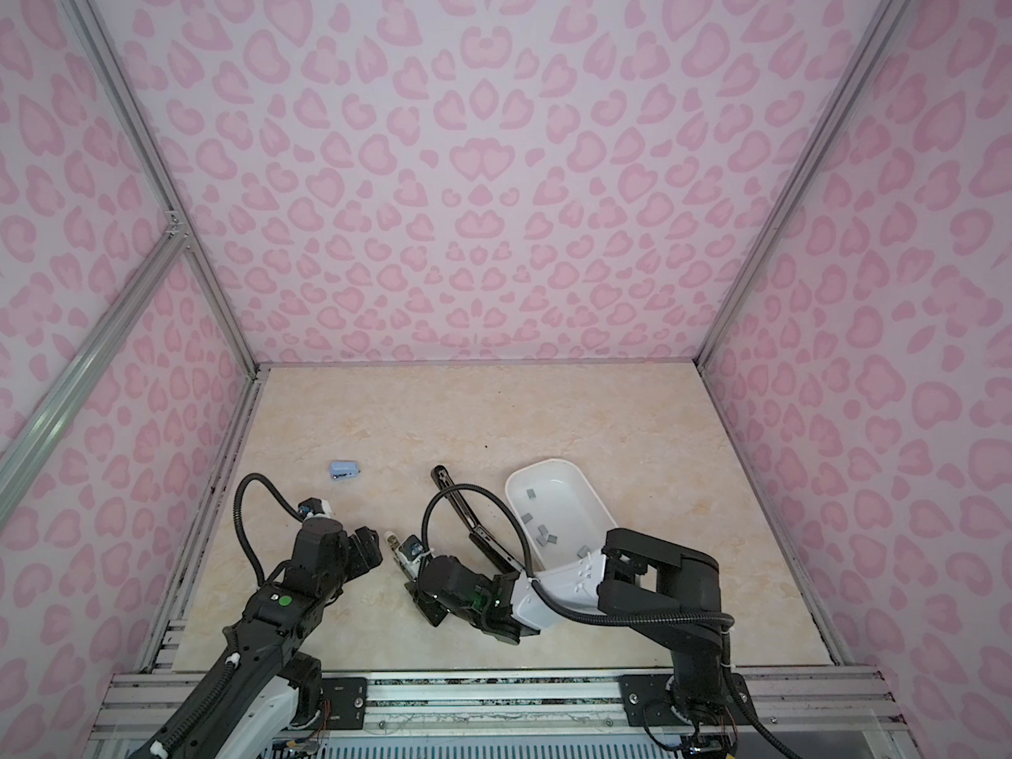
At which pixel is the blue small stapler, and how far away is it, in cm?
(339, 470), 100.4 cm
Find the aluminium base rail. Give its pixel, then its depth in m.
(398, 702), 0.759 m
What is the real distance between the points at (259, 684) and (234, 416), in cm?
79.4
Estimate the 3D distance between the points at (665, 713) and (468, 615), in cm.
35.1
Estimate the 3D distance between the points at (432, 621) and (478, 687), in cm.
13.1
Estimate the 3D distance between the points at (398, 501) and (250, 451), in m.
0.365
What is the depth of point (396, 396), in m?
1.175
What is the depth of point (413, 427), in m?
1.108
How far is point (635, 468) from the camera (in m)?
1.034
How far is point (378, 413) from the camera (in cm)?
113.4
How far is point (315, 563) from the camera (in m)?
0.634
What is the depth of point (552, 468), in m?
0.957
